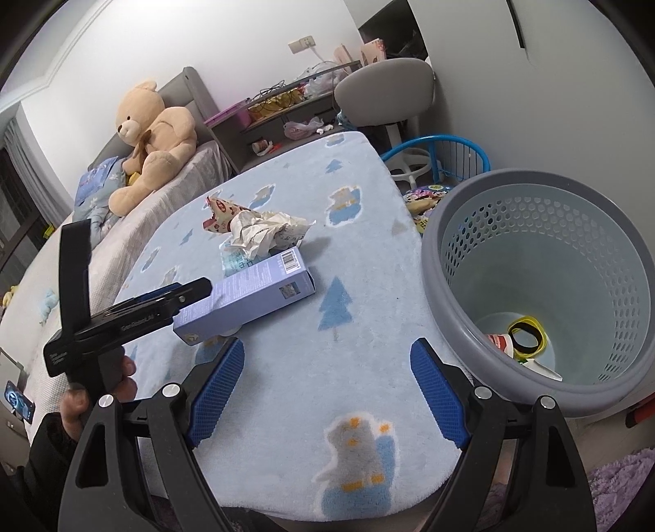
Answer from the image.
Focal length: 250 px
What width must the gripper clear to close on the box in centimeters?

About 5.0 cm, judging by the image.

